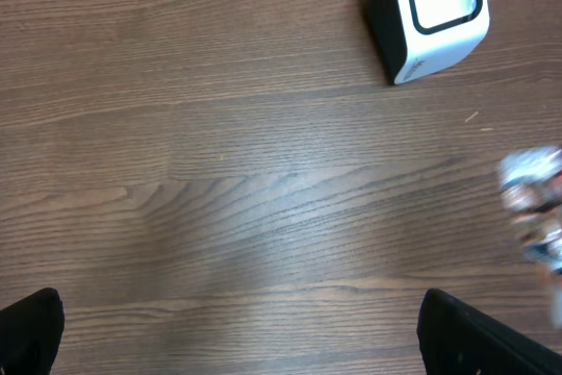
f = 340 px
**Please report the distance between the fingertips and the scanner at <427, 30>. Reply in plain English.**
The separation between the fingertips and the scanner at <427, 30> measures 34.5 centimeters.

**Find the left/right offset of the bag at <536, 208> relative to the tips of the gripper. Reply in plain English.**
Compared with the fingertips, the bag at <536, 208> sits off to the side by 33.1 centimeters right.

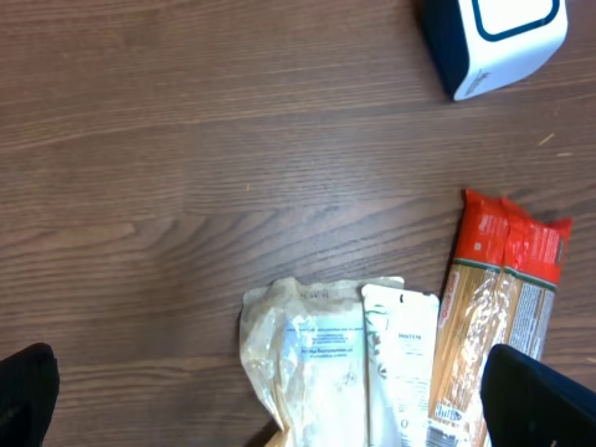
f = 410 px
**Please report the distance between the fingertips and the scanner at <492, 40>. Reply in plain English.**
The separation between the fingertips and the scanner at <492, 40> measures 34.4 centimeters.

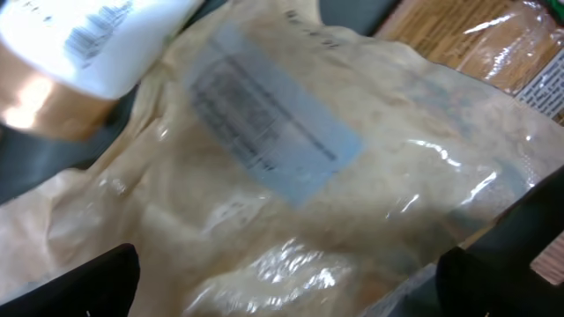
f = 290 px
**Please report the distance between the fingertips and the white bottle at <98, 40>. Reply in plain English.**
The separation between the fingertips and the white bottle at <98, 40> measures 10.5 centimeters.

